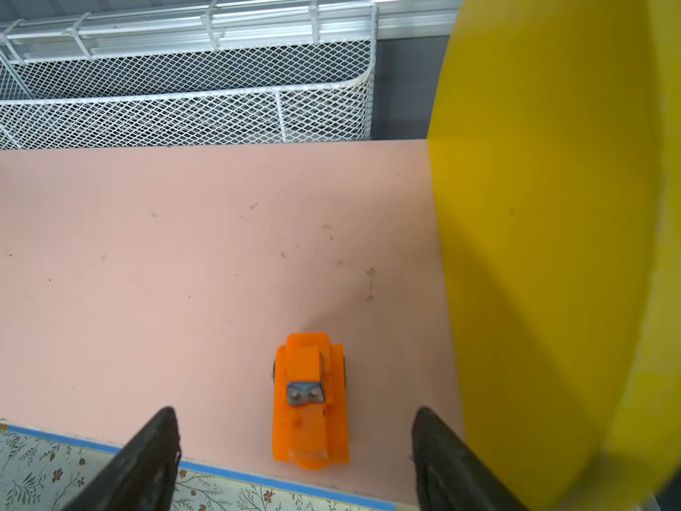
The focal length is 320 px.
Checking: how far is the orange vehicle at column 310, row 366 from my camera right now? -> around 4.5 in
